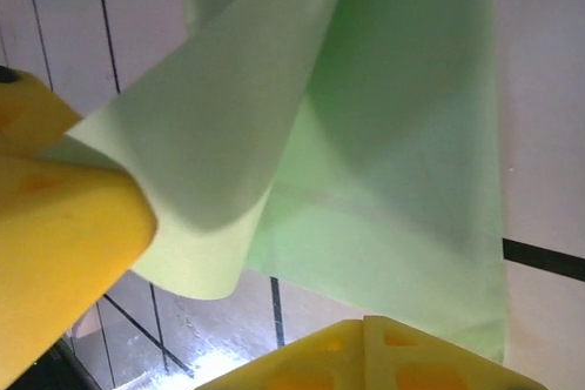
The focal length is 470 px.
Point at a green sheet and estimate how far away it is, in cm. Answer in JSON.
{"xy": [361, 168], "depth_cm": 10.3}
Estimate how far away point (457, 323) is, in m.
0.093
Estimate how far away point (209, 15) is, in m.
0.132
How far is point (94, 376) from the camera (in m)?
0.349
